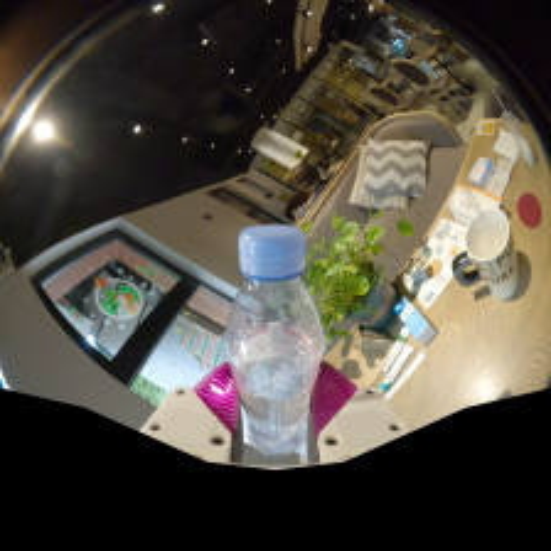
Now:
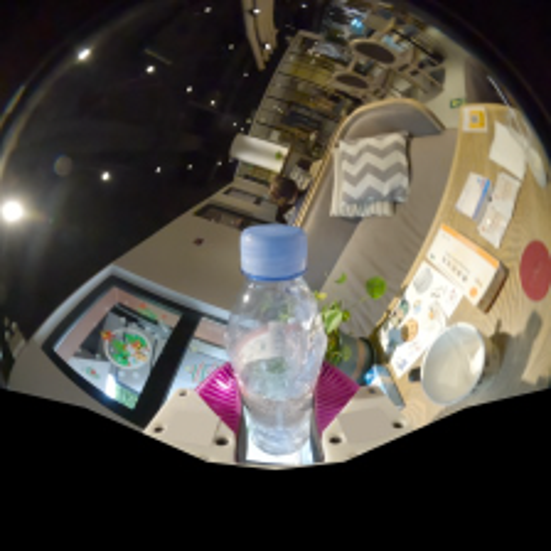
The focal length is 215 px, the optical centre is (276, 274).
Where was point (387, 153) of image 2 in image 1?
[410, 155]
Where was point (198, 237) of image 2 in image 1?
[207, 213]
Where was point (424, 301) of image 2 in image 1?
[445, 244]
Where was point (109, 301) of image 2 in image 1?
[108, 252]
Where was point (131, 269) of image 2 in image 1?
[139, 226]
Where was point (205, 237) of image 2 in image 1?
[214, 215]
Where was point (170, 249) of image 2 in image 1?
[180, 218]
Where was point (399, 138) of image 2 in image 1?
[422, 146]
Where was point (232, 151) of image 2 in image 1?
[253, 142]
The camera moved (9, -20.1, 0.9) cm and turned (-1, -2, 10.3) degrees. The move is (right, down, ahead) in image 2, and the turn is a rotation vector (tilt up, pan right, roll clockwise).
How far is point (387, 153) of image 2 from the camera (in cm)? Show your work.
In image 1: (410, 155)
Lens distortion: too large to triangulate
Estimated depth ≈ 82.5 cm
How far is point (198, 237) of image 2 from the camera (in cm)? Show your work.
In image 1: (207, 213)
Lens distortion: too large to triangulate
Estimated depth ≈ 283.5 cm
